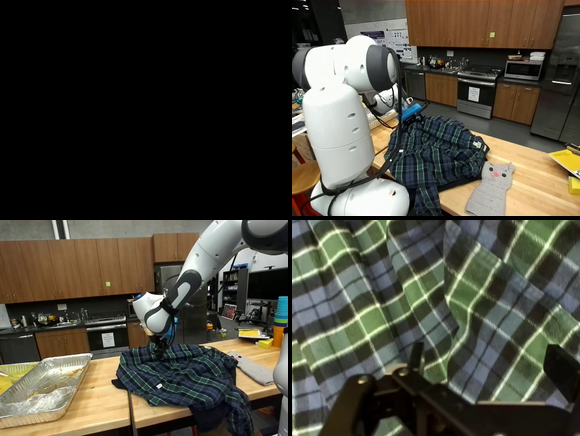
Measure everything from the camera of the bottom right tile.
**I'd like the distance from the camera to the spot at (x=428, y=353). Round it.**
26 cm from the camera.

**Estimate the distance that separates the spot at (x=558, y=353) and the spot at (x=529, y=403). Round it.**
approx 6 cm

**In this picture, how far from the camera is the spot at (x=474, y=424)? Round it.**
7 cm or so.

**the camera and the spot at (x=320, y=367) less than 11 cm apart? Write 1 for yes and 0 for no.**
0

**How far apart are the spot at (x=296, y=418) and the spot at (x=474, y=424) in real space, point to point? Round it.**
I'd say 30 cm.

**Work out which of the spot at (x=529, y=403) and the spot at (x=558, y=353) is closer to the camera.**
The spot at (x=529, y=403) is nearer.

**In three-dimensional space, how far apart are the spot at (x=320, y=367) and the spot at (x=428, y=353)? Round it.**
Best guess: 13 cm.

